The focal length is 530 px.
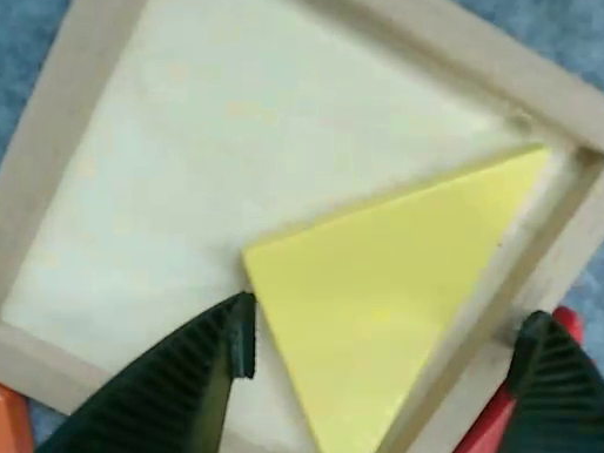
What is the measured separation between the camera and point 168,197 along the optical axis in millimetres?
120

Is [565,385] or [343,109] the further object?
[343,109]

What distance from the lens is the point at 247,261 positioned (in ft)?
0.384

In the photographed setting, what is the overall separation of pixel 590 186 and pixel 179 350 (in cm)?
9.0

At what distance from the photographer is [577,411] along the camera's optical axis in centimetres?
8.7

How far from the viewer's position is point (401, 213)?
0.114 metres

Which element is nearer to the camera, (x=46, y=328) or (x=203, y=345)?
(x=203, y=345)

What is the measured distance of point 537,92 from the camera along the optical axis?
107 millimetres

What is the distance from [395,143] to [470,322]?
45 mm

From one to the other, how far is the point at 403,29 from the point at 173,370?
7.9cm

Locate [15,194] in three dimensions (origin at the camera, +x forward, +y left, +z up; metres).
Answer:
(0.114, 0.062, 0.007)

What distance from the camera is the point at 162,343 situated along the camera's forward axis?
0.101 metres

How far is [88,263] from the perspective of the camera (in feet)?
0.401

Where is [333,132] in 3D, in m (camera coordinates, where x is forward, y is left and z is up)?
(0.116, -0.007, 0.021)

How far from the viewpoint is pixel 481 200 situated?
0.113 m

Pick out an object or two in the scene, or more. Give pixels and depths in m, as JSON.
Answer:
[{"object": "yellow triangle", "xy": [383, 278], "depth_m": 0.117}, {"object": "tray", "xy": [34, 162], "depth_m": 0.113}]

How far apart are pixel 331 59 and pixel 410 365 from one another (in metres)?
0.070
